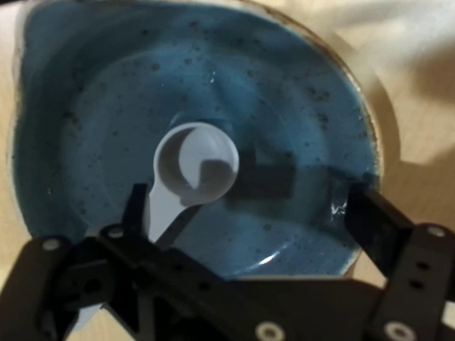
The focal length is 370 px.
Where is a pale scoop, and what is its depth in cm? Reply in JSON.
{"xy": [197, 164], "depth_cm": 19.7}
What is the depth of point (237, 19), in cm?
15.3
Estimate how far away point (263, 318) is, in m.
0.072
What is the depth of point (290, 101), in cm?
18.4
